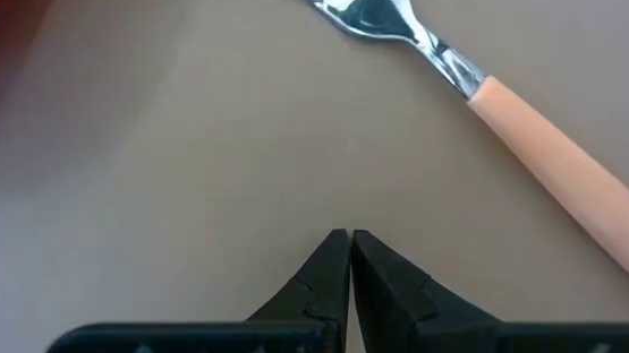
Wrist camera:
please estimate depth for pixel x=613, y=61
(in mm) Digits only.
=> 114
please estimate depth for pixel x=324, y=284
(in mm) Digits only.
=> 70
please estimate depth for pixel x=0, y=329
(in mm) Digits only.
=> 92
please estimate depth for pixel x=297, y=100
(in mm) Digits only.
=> 100
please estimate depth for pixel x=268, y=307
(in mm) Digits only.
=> 63
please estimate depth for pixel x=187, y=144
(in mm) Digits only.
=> 96
